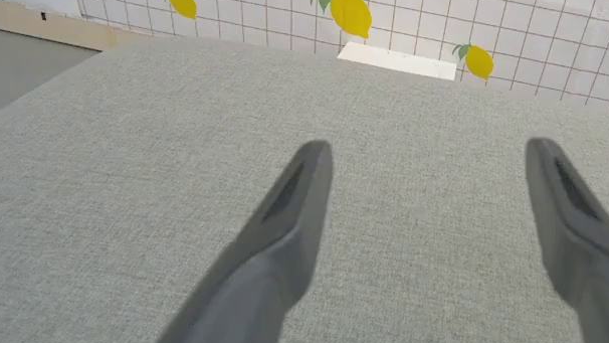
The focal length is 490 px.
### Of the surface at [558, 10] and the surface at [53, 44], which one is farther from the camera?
The surface at [53, 44].

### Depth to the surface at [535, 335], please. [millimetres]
~210 mm.

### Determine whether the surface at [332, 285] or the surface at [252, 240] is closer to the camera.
The surface at [252, 240].

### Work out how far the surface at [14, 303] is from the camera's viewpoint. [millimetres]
~242 mm.

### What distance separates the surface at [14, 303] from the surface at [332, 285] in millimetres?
~136 mm.

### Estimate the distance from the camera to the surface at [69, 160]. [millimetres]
~322 mm.

